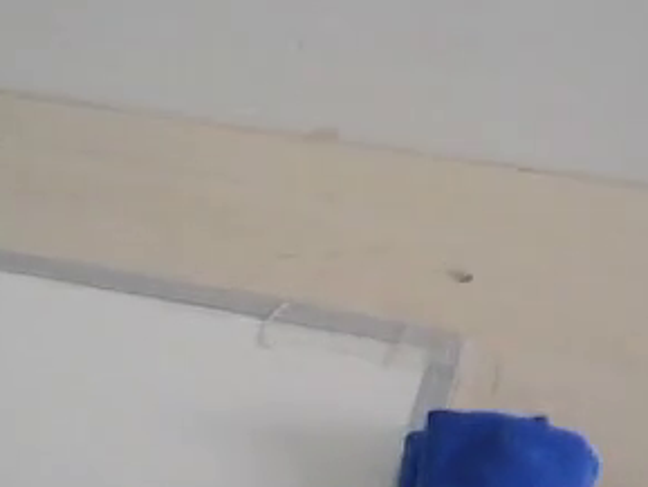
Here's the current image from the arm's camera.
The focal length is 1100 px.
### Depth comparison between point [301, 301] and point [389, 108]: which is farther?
Point [389, 108], by depth.

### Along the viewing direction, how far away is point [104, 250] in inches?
Around 25.1 inches.

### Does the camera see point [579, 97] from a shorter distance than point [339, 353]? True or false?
false

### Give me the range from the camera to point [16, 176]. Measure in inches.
27.7 inches from the camera.

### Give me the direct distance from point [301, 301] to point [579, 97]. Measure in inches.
Around 8.2 inches.

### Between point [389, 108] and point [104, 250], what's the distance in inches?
Somewhere around 7.8 inches.

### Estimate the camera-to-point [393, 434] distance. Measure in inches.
20.2 inches or so.

